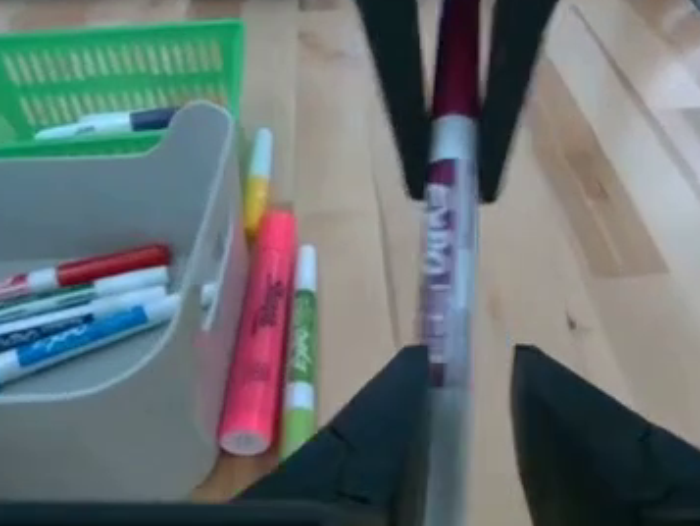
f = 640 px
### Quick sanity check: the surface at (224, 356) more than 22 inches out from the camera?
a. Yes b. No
b

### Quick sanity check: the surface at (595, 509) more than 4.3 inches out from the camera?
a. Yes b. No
b

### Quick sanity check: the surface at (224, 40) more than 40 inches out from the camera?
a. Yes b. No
b

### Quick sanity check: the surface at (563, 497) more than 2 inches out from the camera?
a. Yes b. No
a

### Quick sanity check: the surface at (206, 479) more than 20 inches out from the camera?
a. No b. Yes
a

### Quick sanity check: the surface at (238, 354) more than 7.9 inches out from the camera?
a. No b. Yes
b

